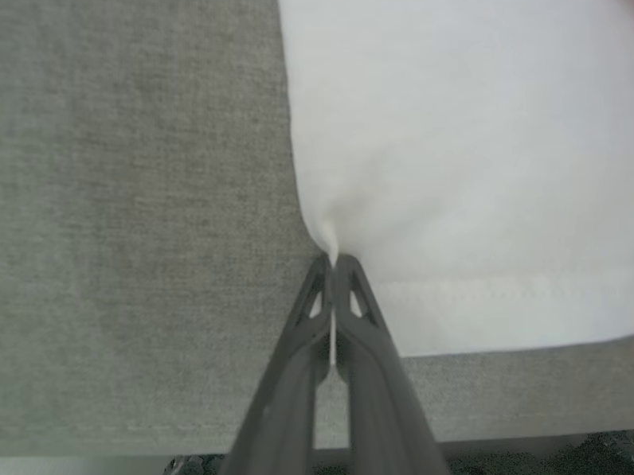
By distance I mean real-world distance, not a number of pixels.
| Euclidean the spot at pixel (123, 81)–the spot at pixel (429, 274) | 8 cm |
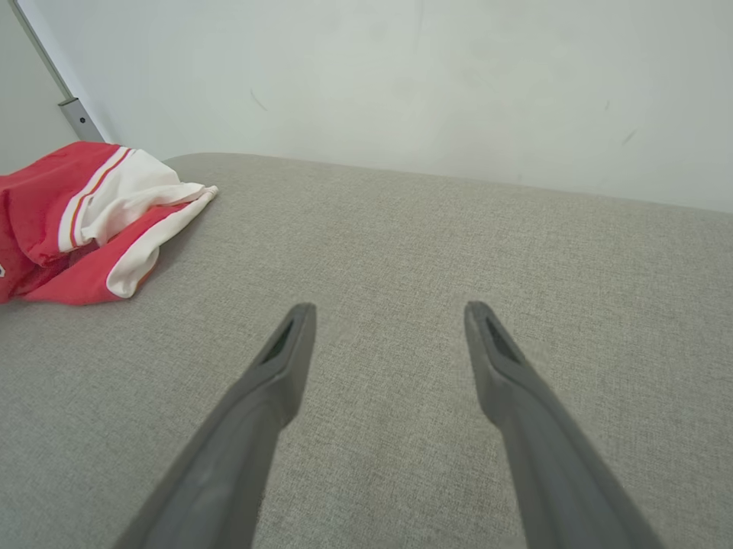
| Euclidean the spot at pixel (500, 281)–the spot at pixel (215, 187) | 32 cm |
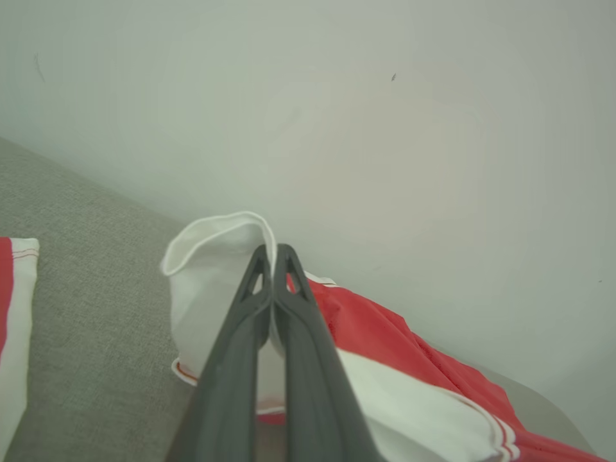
| Euclidean the spot at pixel (509, 50)–the spot at pixel (300, 170) | 29 cm |
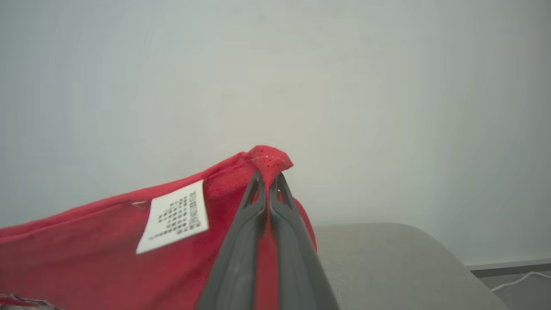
| Euclidean the spot at pixel (70, 39)–the spot at pixel (189, 53) | 32 cm |
